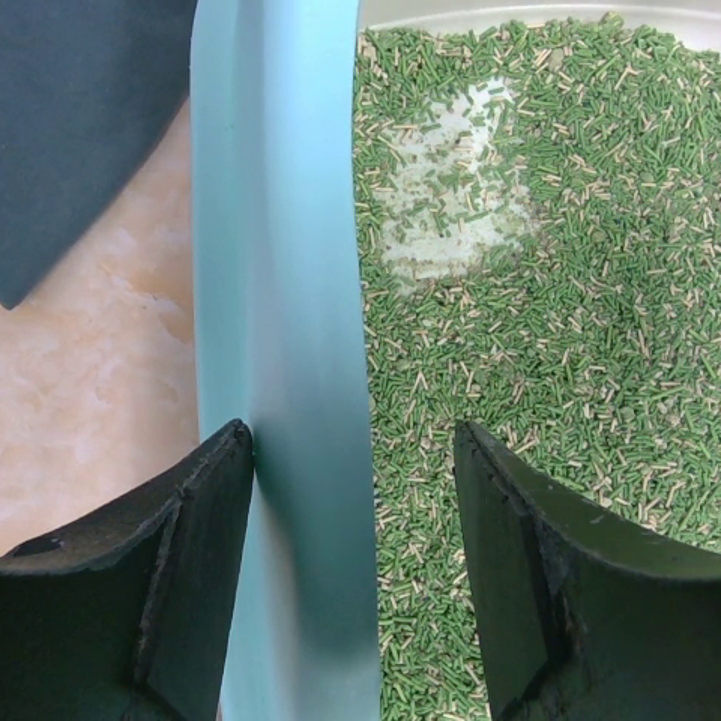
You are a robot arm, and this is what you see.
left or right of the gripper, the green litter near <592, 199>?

right

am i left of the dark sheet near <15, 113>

no

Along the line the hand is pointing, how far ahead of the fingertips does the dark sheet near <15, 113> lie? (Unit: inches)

about 5.5 in

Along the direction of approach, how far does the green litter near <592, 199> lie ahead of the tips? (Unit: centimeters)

about 15.4 cm

